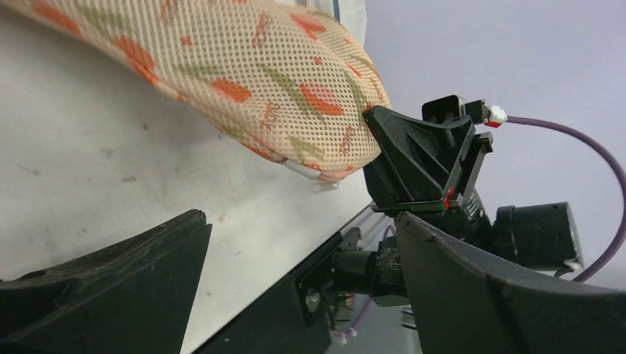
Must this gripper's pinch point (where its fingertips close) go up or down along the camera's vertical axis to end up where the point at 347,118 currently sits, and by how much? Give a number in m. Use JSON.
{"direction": "up", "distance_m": 0.057}

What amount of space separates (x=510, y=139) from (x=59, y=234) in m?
0.668

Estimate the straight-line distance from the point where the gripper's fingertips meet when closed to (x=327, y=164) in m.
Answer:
0.054

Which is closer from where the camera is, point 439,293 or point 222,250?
point 439,293

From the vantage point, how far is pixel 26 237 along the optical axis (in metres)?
0.187

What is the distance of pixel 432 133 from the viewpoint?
25.6 centimetres

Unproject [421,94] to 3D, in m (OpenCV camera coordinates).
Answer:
(0.225, -0.176, 0.648)

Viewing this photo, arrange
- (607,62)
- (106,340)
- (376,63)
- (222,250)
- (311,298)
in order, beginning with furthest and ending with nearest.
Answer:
(376,63), (607,62), (311,298), (222,250), (106,340)

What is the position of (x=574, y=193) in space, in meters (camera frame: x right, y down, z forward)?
(0.470, 0.022, 0.562)

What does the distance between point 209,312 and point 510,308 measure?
28.3 cm

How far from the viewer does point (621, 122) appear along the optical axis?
1.667ft

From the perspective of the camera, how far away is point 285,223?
15.75 inches

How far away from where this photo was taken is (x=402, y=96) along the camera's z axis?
668 mm

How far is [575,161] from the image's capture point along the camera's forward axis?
54.8 cm

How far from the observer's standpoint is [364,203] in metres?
0.610

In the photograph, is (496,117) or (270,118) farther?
(496,117)

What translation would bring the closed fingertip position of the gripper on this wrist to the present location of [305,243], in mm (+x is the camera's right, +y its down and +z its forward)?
(-2, 68, 285)

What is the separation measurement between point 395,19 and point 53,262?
667 millimetres

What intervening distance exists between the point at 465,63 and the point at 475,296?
24.80 inches

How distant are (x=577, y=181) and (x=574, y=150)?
0.183 ft

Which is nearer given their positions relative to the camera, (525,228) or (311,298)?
(525,228)

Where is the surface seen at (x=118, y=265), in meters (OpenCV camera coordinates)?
(-0.050, 0.022, 0.083)

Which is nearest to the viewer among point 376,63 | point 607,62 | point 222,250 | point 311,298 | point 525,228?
point 525,228

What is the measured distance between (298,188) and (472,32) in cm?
44.7

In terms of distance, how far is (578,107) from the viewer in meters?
0.528

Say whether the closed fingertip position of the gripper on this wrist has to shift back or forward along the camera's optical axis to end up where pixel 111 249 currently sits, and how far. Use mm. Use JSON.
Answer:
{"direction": "back", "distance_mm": 54}

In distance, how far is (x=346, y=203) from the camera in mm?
549
